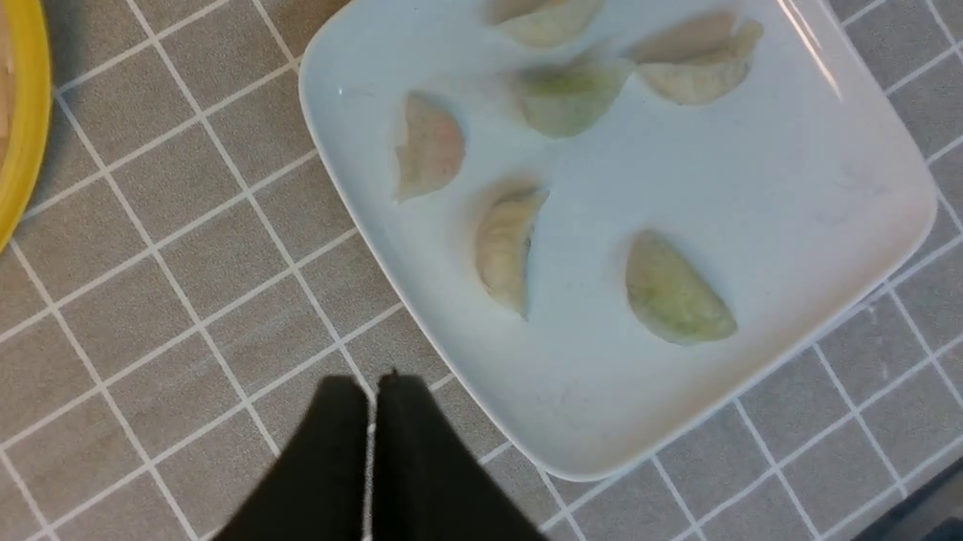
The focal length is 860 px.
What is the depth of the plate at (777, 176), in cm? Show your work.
Real size ≈ 23.6 cm
Edges: (396, 289), (833, 18)
Apparent size = √((833 − 396)² + (289 − 18)²) = 514 px
Distance = focal length × real size / apparent size = 860 × 23.6 / 514 = 39.5 cm
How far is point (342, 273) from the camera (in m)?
0.38
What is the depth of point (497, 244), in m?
0.37
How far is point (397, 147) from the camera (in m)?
0.37
